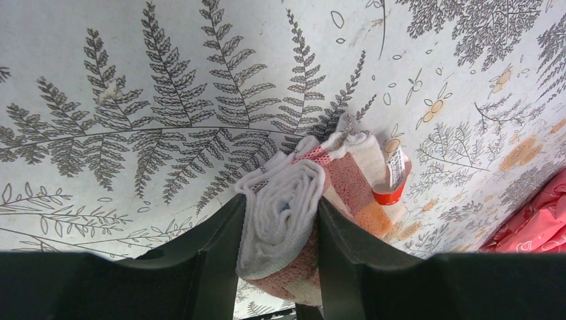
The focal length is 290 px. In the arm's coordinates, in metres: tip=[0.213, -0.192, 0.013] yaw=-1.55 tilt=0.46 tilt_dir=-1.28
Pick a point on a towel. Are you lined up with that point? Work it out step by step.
Towel: at (338, 168)
Where the gripper would land: (279, 200)
Error right in the picture ~ 0.033 m
Error up in the picture ~ 0.010 m
Picture right, in the arm's axes = (cos(yaw), sin(yaw)) = (cos(-1.55), sin(-1.55)) = (0.021, -1.000)
Picture up, in the arm's axes = (-sin(yaw), cos(yaw)) = (1.000, 0.021)
Move = error right * picture right + error up * picture up = 0.033 * (0.021, -1.000) + 0.010 * (1.000, 0.021) = (0.011, -0.033) m
Goal = tip + move = (0.213, -0.192) + (0.011, -0.033) = (0.224, -0.225) m
Length of the move = sqrt(0.011**2 + (-0.033)**2) = 0.035 m
Lined up (within 0.02 m)? 0.035 >= 0.02, so no
